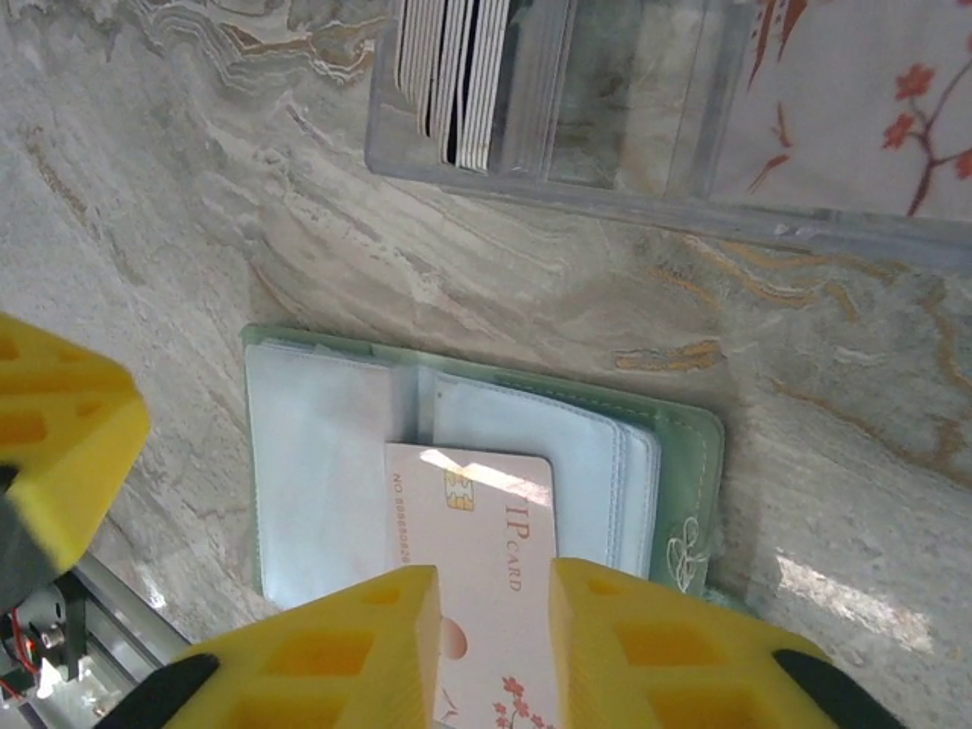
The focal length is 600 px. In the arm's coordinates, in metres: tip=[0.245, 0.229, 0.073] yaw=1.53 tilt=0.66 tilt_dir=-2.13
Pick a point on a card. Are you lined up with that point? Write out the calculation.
Card: at (471, 512)
Going straight down, the gripper lands at: (620, 492)
Gap right in the image ≈ -0.042 m
Gap up in the image ≈ -0.014 m
Image right, in the arm's axes = (cos(yaw), sin(yaw)) = (cos(1.53), sin(1.53)) = (0.041, 0.999)
Image up, in the arm's axes = (-sin(yaw), cos(yaw)) = (-0.999, 0.041)
Move = gap right * image right + gap up * image up = -0.042 * (0.041, 0.999) + (-0.014) * (-0.999, 0.041) = (0.012, -0.043) m
Target = tip + move = (0.245, 0.229) + (0.012, -0.043) = (0.257, 0.186) m
Length of the move = sqrt(0.012^2 + (-0.043)^2) = 0.045 m
Lined up (within 0.02 m)? 0.045 >= 0.02, so no
